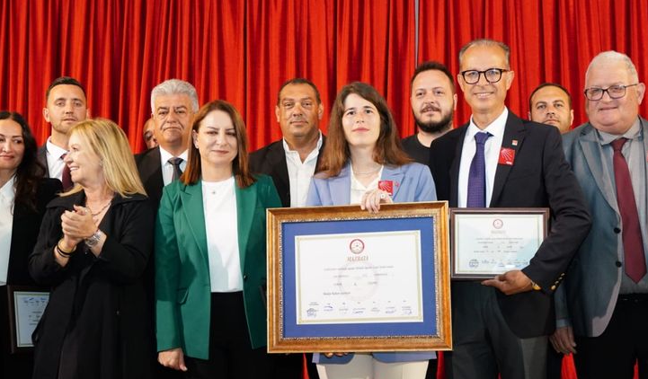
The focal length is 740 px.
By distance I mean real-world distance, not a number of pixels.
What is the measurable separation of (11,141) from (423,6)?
3003 mm

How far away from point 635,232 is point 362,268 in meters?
1.26

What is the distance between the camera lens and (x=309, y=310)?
2729mm

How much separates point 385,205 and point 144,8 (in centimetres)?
370

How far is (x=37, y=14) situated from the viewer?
18.9 ft

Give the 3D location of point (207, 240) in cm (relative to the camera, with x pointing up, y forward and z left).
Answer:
(-21, 311, 49)

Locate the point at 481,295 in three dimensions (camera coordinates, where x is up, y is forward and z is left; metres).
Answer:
(-0.41, 2.82, -0.60)

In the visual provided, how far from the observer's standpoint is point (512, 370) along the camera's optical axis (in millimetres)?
2763

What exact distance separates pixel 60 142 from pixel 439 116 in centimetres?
221

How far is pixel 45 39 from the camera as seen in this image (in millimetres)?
5760

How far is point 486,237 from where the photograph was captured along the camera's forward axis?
2753 mm

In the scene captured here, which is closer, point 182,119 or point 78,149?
point 78,149

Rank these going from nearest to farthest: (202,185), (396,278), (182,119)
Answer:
(396,278) → (202,185) → (182,119)

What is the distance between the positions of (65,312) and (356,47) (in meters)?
3.10

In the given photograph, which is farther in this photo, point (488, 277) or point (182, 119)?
point (182, 119)

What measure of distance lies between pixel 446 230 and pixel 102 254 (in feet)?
4.47

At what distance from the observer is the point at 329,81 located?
5.43 meters

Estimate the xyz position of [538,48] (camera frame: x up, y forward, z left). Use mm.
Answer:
(996, 5169, -1521)

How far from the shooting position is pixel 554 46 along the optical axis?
5.19 meters

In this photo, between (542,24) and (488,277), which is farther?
(542,24)

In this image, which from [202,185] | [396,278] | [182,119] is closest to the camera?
[396,278]

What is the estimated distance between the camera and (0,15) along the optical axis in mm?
5806

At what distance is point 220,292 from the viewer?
3071mm
